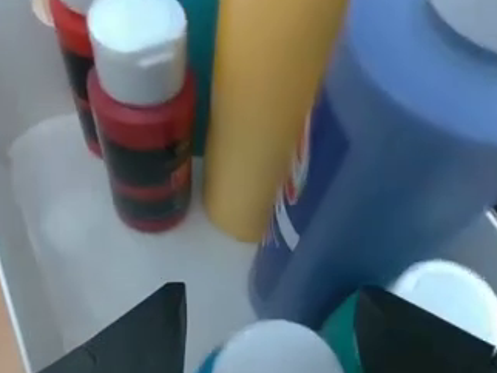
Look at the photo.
Robot self-check: advance 10 centimeters in gripper direction; still short of the white cap near column 138, row 25? Return JSON. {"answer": false}
Robot self-check: advance 6.7 centimeters in gripper direction; still short of the white tray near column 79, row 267? Return JSON. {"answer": true}
which way in the cam pic up or down so the jaws face the white cap near column 138, row 25
Return JSON. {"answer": "up"}
